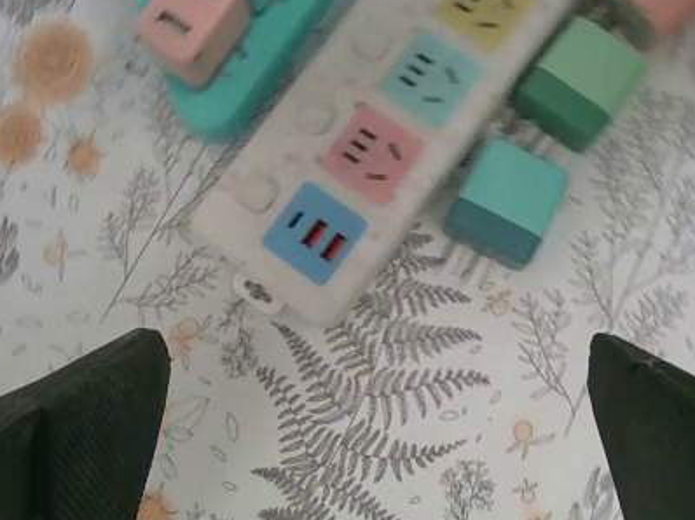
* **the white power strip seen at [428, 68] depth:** 11.7 in
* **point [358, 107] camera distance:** 11.8 in
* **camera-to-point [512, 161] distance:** 11.6 in
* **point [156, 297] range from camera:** 12.9 in
